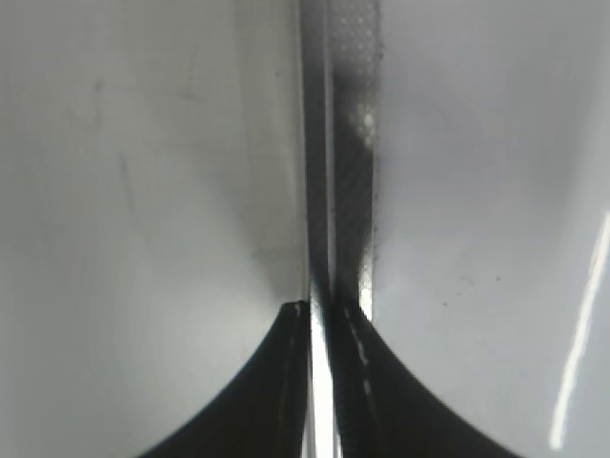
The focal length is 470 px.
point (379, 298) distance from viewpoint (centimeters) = 12.7
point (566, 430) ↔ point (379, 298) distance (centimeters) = 8.3
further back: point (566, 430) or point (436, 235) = point (566, 430)
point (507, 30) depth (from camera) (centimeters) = 10.4
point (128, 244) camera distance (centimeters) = 11.9
